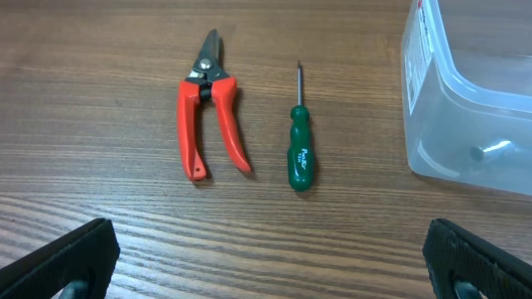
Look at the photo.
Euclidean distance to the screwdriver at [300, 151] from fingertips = 141mm
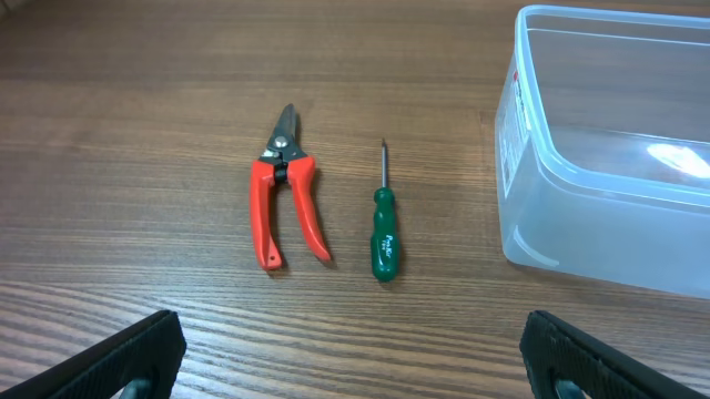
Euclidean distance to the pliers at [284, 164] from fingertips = 209mm
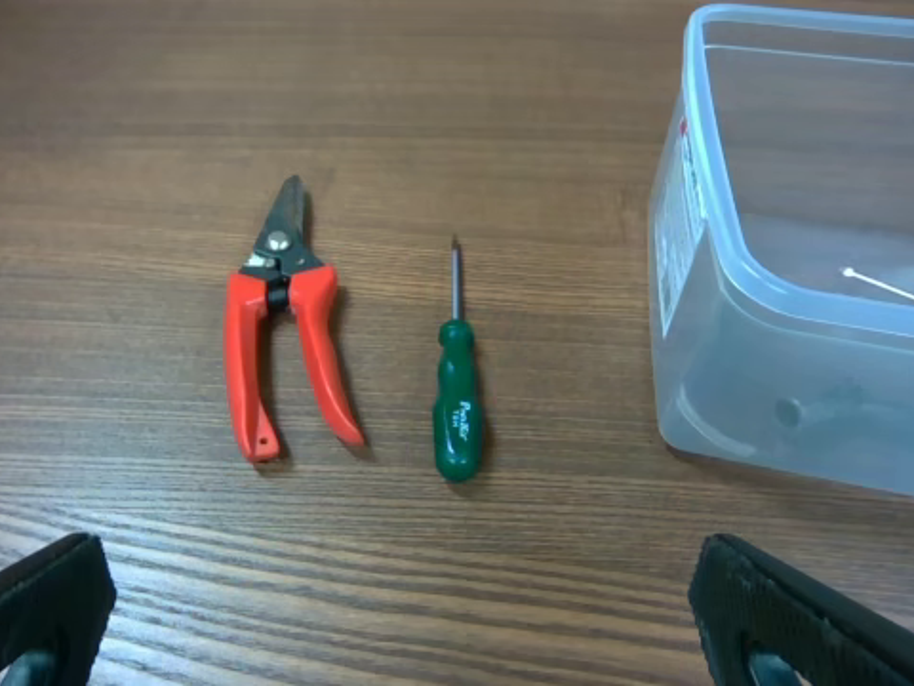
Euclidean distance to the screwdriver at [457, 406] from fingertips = 141mm
